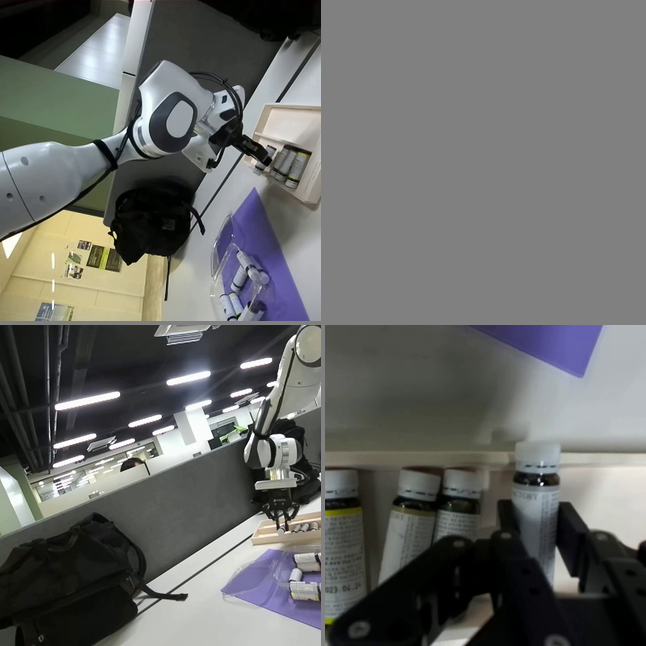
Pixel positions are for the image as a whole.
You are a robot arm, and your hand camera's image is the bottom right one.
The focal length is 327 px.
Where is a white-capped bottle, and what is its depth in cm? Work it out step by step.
Location: (536, 498)
Edges: (514, 512), (557, 514)
Size in pixels = √((557 − 514)² + (514 − 512)²) = 43 px
Real size ≈ 2.0 cm
Distance = focal length × real size ÷ size in pixels = 327 × 2.0 ÷ 43 = 15.2 cm
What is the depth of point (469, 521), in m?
0.170
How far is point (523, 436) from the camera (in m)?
0.200
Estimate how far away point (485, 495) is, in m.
0.195
